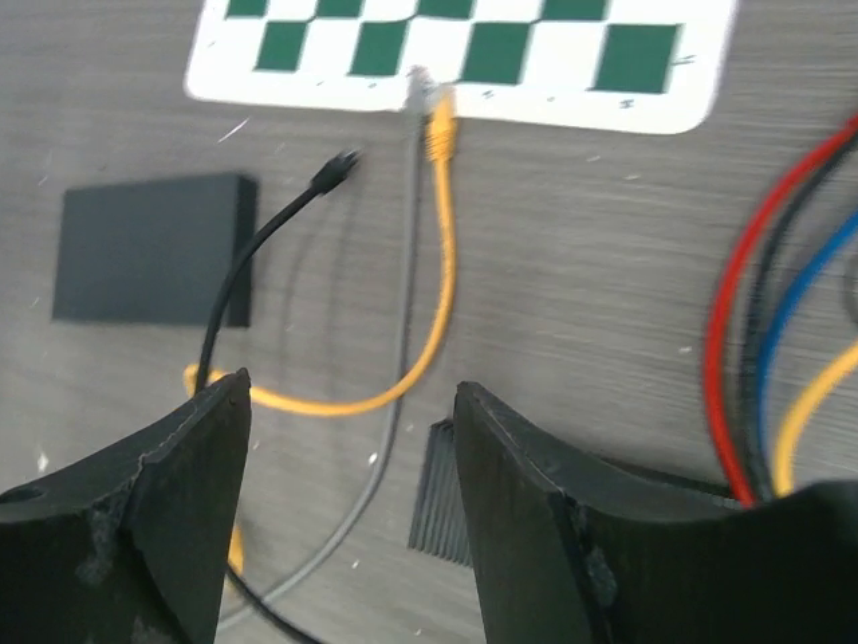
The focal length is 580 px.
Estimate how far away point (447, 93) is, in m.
0.337
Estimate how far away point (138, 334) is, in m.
0.418
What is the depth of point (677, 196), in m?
0.285
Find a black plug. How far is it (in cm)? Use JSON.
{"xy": [335, 171], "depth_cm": 35.6}
